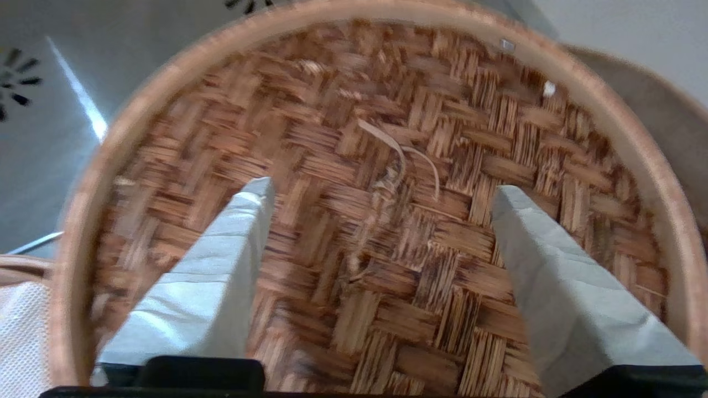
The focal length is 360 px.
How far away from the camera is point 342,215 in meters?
0.155

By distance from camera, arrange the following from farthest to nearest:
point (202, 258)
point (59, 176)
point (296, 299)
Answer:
point (59, 176) → point (296, 299) → point (202, 258)

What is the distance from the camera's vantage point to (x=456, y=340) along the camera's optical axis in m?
0.136

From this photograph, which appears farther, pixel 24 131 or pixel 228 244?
pixel 24 131

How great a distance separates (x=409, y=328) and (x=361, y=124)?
0.094 meters

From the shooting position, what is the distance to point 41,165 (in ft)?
0.909

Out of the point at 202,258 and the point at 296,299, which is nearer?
the point at 202,258

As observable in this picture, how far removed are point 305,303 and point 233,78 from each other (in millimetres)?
120

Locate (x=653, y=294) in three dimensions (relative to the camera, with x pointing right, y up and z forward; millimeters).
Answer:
(119, -37, 141)

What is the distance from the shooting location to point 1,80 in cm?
30.5

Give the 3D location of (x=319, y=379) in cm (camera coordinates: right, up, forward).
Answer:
(-1.3, -6.6, 13.2)

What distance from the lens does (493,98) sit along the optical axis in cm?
17.7

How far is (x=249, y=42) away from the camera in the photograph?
0.188 meters

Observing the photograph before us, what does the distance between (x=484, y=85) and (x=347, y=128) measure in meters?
0.073

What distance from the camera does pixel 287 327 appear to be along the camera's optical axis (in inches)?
5.47

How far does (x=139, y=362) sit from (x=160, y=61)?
0.312 meters

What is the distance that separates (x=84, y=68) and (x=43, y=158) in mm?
87

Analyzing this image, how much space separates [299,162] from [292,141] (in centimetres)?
1.2

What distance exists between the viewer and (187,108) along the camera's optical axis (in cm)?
17.6

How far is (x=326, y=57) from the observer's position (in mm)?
187

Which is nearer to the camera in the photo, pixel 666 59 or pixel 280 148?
pixel 280 148

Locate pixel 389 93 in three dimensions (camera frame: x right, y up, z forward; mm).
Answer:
(17, 55, 179)

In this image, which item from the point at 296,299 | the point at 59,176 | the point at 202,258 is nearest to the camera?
the point at 202,258
